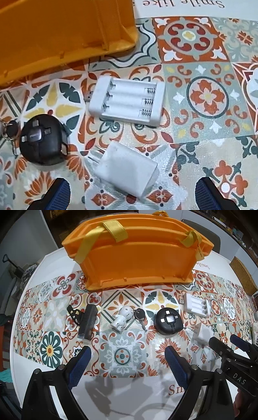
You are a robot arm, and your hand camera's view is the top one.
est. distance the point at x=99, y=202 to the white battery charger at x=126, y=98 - 11 cm
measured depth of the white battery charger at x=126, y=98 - 21 cm
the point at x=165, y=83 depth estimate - 22 cm
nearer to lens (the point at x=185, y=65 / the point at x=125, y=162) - The point at x=125, y=162
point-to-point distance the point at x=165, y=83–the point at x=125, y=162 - 11 cm
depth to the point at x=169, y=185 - 17 cm
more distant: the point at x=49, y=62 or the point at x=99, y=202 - The point at x=49, y=62
